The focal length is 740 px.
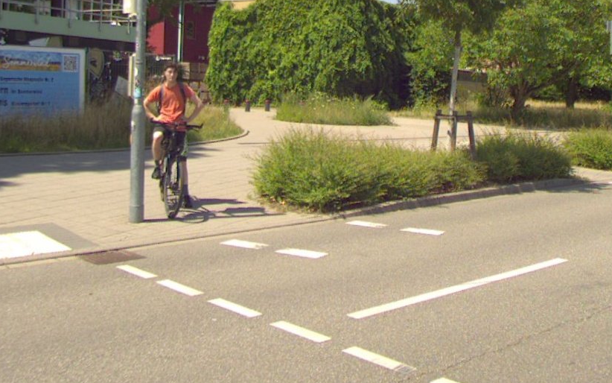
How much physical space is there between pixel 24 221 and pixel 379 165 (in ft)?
15.5

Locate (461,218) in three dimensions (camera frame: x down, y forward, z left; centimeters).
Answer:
(32, 955, -199)

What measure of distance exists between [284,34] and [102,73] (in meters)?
20.2

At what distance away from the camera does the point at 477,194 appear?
38.2 feet

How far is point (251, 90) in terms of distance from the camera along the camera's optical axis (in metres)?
39.1

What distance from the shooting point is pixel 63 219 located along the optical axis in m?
8.48

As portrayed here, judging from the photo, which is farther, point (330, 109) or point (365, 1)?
point (365, 1)

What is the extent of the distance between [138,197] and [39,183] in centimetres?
157

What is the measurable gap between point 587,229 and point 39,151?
371 inches

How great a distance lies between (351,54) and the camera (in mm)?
36065

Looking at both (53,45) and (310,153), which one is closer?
(310,153)

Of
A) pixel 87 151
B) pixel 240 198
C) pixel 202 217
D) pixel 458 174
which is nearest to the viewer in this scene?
pixel 202 217

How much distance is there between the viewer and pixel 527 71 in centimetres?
3289

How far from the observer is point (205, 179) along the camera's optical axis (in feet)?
38.7

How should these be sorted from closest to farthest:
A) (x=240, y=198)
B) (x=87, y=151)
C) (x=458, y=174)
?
(x=240, y=198), (x=458, y=174), (x=87, y=151)

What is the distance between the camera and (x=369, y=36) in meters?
36.5

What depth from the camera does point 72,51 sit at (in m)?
16.9

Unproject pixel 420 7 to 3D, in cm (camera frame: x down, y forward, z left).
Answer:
(-293, 1195, -188)

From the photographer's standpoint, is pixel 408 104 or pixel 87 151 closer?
pixel 87 151

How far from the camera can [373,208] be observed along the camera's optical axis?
32.7 ft

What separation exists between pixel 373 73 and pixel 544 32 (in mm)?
9802

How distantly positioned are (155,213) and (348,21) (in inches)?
1127

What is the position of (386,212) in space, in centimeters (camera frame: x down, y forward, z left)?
(26, 983, -106)
